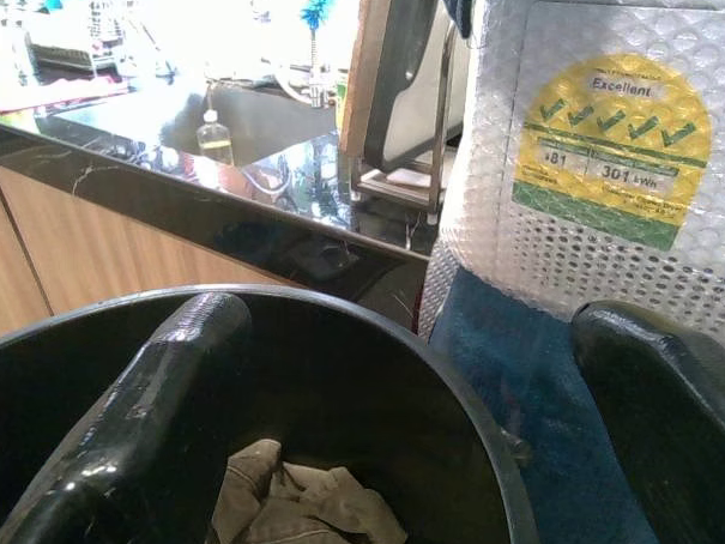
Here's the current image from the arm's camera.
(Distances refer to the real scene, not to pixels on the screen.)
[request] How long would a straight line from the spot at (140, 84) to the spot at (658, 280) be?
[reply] 1.245 meters
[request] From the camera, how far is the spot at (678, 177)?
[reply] 0.209 meters
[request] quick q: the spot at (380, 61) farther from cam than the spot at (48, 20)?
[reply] no
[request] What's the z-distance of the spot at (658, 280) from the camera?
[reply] 0.240 meters
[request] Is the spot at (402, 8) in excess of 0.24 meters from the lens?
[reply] yes
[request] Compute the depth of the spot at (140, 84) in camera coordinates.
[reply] 1.168 meters
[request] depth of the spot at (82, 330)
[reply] 0.285 meters
